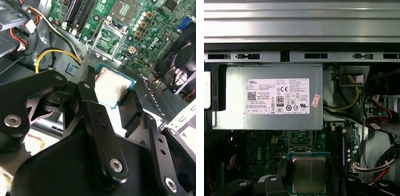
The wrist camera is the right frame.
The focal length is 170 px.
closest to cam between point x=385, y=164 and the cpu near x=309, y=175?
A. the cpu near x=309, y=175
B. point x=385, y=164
A. the cpu near x=309, y=175

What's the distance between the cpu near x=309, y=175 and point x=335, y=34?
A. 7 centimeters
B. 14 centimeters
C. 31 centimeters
C. 31 centimeters

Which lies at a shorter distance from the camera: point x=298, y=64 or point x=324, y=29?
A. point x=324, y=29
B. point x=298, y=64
B. point x=298, y=64

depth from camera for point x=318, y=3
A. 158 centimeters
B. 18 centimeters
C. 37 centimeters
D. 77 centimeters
C. 37 centimeters

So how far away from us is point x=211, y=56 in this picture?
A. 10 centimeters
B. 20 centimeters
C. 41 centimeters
B. 20 centimeters

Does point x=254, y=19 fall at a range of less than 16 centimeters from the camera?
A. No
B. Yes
A. No

